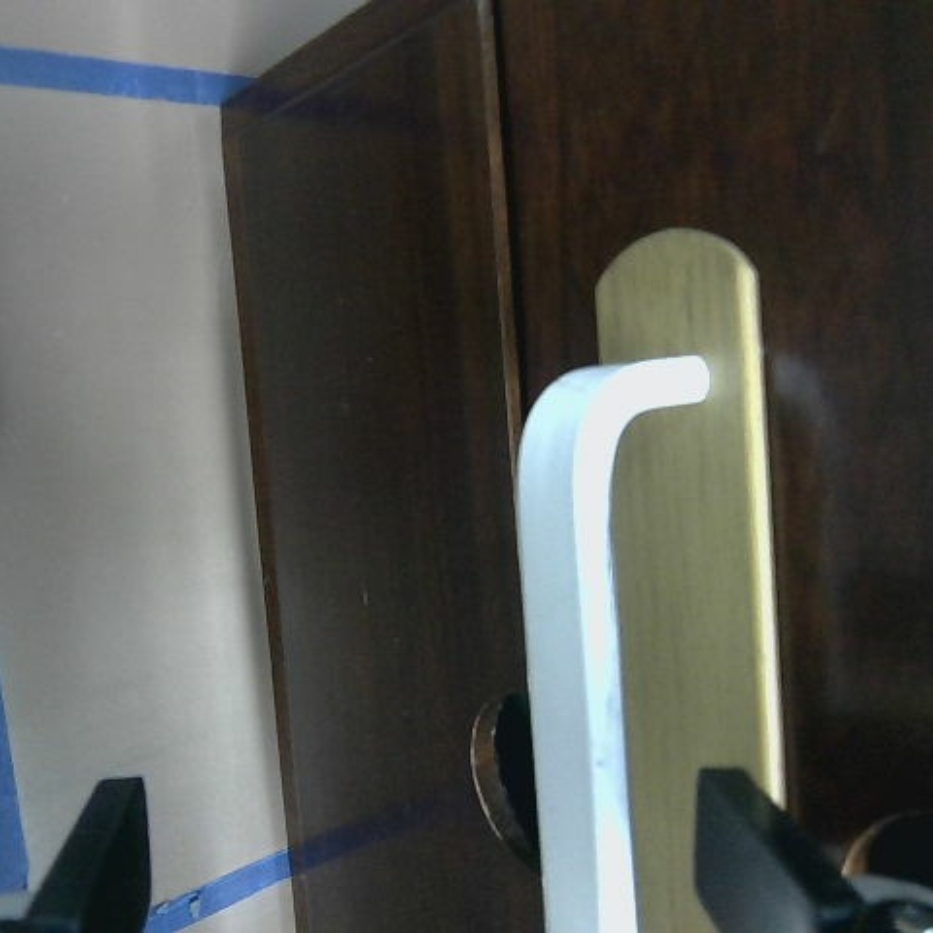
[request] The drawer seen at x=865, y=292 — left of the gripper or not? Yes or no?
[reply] No.
